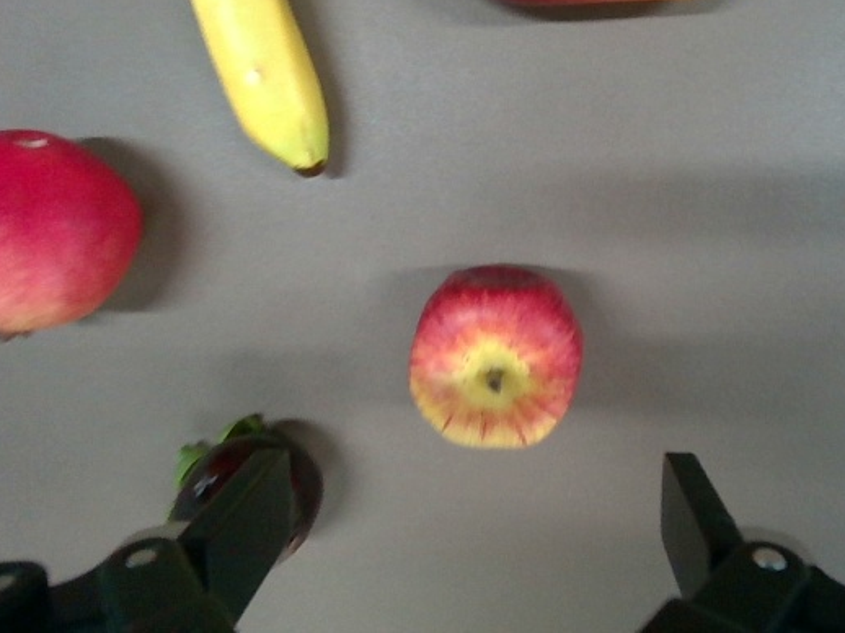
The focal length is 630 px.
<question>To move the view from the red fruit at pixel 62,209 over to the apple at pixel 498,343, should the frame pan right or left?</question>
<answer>right</answer>
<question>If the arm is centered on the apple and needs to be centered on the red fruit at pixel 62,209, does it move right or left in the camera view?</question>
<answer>left</answer>
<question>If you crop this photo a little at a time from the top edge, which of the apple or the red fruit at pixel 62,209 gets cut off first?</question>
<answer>the red fruit</answer>
